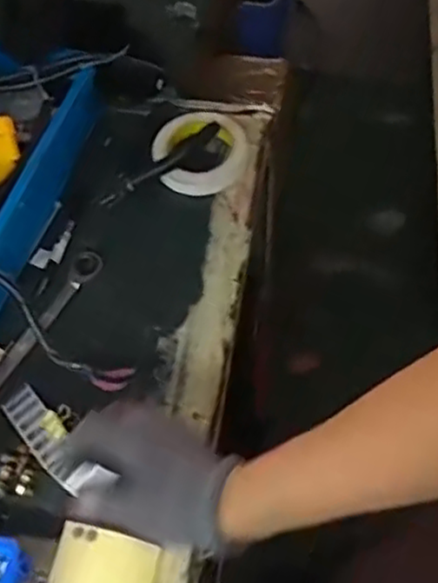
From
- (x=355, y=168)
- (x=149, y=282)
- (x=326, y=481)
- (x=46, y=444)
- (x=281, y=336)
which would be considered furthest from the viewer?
(x=355, y=168)

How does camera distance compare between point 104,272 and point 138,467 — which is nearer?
point 138,467

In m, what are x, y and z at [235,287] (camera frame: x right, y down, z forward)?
(0.016, -0.007, 0.724)

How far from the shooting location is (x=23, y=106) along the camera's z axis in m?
0.784

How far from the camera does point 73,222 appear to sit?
761mm

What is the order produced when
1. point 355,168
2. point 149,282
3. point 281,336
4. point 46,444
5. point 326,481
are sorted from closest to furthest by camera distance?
point 326,481 → point 46,444 → point 149,282 → point 281,336 → point 355,168

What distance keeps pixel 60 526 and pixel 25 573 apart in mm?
44

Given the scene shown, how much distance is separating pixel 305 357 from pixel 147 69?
0.690 metres

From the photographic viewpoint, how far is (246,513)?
472mm

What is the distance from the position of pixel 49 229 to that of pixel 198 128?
0.208 metres

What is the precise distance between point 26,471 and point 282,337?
2.400 feet

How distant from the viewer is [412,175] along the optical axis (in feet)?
5.885

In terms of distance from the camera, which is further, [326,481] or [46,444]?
[46,444]

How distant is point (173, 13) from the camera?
0.949m

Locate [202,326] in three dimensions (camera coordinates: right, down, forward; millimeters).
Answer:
(-17, 32, 700)

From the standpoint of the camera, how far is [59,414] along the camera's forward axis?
0.653 metres

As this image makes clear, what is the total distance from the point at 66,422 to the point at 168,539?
0.198 m

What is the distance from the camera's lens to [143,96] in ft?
2.747

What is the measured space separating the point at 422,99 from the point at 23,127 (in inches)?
52.95

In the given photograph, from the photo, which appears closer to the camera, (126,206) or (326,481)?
(326,481)

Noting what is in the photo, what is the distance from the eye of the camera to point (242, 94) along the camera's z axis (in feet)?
4.267

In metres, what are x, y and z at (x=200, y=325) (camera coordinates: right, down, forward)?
(-0.019, 0.031, 0.701)

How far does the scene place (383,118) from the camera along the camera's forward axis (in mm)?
1709
